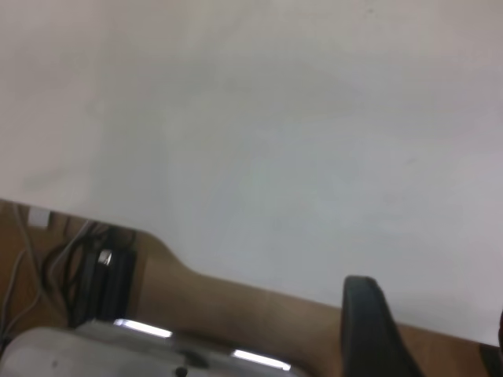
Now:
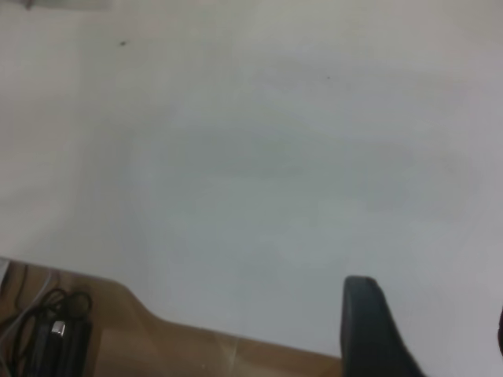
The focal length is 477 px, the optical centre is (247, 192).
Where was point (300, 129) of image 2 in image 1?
[339, 73]
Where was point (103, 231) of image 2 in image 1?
[134, 182]
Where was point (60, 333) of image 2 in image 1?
[106, 262]
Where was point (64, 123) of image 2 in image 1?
[92, 69]
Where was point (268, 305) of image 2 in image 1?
[300, 260]
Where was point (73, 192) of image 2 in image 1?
[104, 142]
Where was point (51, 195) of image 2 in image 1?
[82, 144]
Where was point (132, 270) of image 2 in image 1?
[164, 222]
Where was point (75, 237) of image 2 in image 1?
[107, 188]
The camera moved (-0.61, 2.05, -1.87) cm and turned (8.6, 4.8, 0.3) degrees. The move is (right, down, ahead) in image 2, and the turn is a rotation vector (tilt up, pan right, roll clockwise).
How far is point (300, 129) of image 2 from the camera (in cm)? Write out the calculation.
Match in image 1: (339, 73)
Lens distortion: small
Corrected for the turn = (339, 73) rotated by (-8.6, -4.8, -0.3) degrees = (296, 148)
Disparity in y = 148 - 129 = 19 px
Pixels from centre = 148 - 192 = -44 px
Depth = (focal length * move down - pixels from centre * move ahead) / disparity = (477 * 2.05 - (-44) * (-1.87)) / 19 = (977.85 - 82.28) / 19 = 895.57 / 19 = 47.1 cm
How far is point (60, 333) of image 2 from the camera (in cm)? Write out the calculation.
Match in image 1: (106, 262)
Lens distortion: small
Corrected for the turn = (106, 262) rotated by (-8.6, -4.8, -0.3) degrees = (56, 342)
Disparity in y = 342 - 333 = 9 px, too small to triangulate
Depth ~ 142.5 cm
